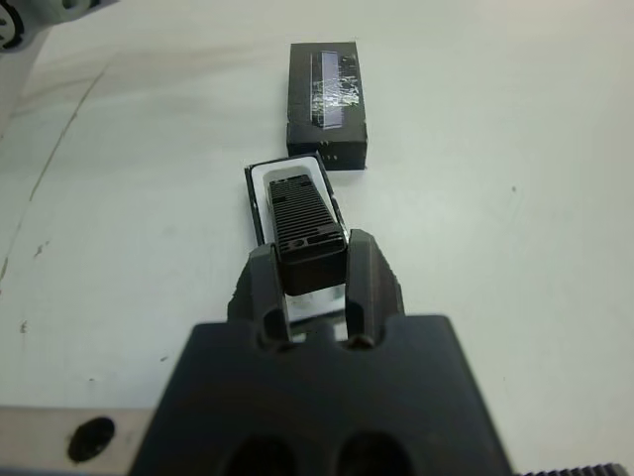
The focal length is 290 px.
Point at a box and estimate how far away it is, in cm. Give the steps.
Position in the image: (327, 108)
Edge pixels: (288, 106), (364, 106)
Size in the image = 364 - 288 = 76 px
Actual size ~ 5.3 cm
Distance = focal length * actual size / size in the image = 290 * 5.3 / 76 = 20.2 cm
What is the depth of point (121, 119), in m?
0.24
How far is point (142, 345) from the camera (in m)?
0.16
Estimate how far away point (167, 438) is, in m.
0.04
